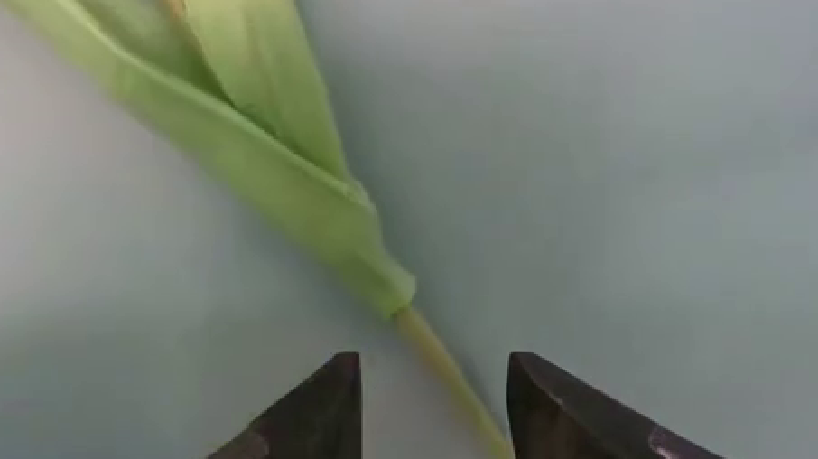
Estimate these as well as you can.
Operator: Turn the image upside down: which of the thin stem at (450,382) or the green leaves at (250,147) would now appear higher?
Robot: the thin stem
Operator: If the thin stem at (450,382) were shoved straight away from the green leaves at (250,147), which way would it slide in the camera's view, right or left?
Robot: right
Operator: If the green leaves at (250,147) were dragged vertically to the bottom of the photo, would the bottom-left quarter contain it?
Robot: yes
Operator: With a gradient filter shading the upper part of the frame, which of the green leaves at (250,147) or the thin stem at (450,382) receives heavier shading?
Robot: the green leaves
